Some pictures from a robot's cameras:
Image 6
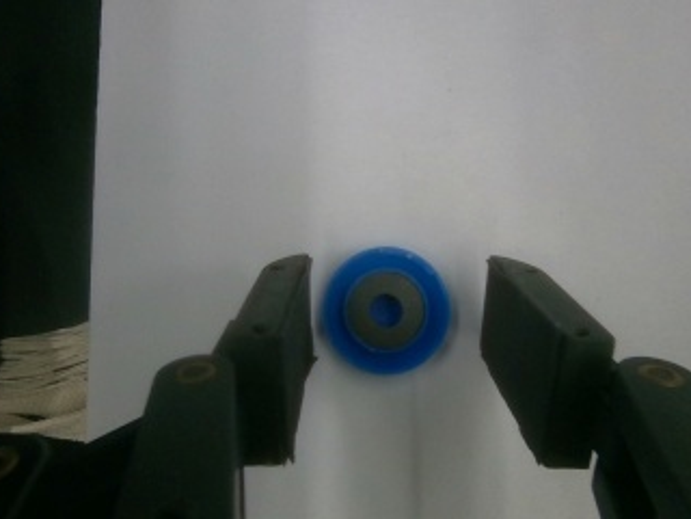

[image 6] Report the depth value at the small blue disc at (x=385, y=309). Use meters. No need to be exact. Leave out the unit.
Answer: 0.11
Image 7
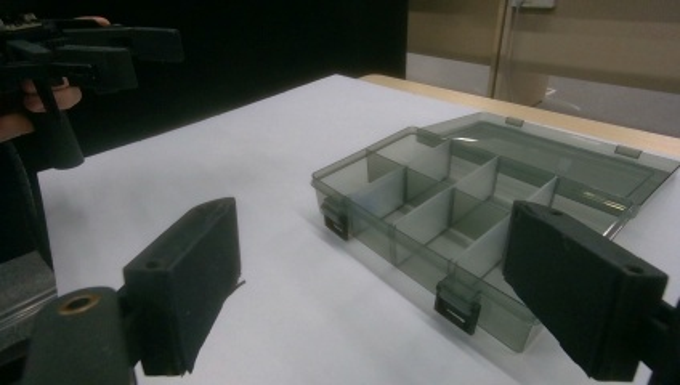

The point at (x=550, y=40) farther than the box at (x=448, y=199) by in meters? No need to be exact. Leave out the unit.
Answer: 1.15
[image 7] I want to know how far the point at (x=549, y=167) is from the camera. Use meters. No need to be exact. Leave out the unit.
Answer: 0.34
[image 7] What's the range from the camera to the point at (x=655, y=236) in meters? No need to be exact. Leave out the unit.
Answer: 0.27
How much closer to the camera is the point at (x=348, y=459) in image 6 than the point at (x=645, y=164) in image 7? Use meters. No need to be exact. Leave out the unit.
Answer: 0.21
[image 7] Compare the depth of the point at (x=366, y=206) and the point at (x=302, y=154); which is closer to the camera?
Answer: point at (x=366, y=206)
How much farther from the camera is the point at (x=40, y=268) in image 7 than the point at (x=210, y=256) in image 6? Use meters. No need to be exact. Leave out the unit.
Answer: 1.20
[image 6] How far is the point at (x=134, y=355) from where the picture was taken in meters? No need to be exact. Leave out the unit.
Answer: 0.12
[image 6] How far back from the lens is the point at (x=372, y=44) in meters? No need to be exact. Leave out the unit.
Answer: 0.12
